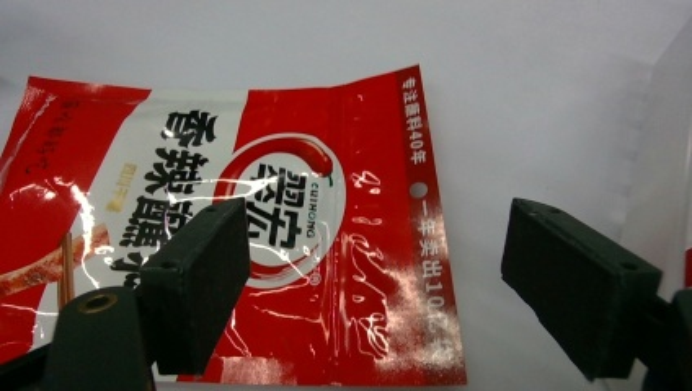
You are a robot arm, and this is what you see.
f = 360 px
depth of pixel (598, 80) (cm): 22.0
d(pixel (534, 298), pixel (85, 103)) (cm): 23.0
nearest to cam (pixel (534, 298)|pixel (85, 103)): pixel (534, 298)
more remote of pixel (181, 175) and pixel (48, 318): pixel (181, 175)
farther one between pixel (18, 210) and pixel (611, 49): pixel (611, 49)
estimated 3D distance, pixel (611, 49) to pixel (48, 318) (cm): 34.2
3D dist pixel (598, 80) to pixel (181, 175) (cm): 25.1
